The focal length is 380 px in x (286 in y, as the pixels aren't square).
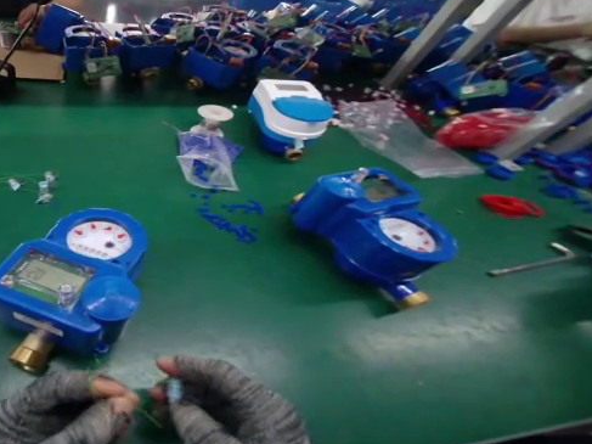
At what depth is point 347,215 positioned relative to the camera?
0.45m

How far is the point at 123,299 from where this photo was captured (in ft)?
0.80

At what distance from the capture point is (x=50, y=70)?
60.0 cm

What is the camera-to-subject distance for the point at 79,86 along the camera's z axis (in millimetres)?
627

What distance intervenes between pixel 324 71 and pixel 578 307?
0.73 m

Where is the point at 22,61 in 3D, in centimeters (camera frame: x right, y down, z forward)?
(-52.0, -42.7, 58.6)

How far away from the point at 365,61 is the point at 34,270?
103.3 cm

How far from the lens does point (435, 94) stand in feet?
3.33

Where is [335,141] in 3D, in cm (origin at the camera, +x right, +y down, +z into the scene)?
(6.7, -19.4, 75.2)

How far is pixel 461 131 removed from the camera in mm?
849

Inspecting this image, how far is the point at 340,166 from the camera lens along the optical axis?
69.0cm

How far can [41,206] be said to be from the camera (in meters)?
0.40

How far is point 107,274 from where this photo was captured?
0.27 m

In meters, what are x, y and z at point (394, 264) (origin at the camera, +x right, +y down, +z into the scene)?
(0.088, 0.053, 0.464)
